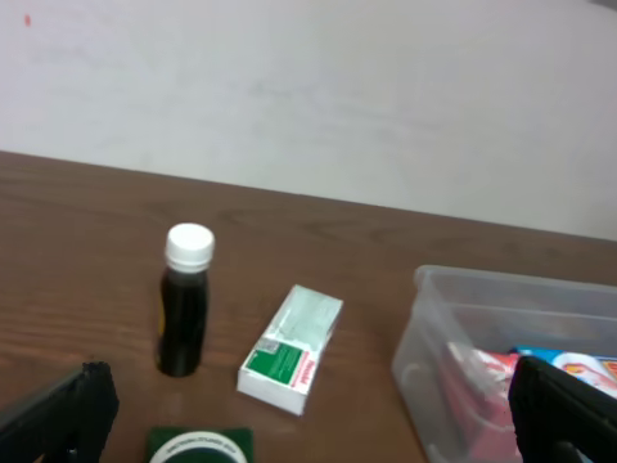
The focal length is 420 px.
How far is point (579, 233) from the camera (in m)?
0.78
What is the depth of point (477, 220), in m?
0.72
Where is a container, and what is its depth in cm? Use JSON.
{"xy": [489, 310], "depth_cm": 37.9}
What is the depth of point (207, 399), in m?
0.30
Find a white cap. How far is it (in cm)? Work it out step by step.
Location: (189, 248)
Opposite edges: (166, 247), (214, 247)
Apparent size = 214 - 166 = 48 px
Real size: about 2.9 cm
Depth = focal length * real size / apparent size = 420 * 2.9 / 48 = 25.4 cm
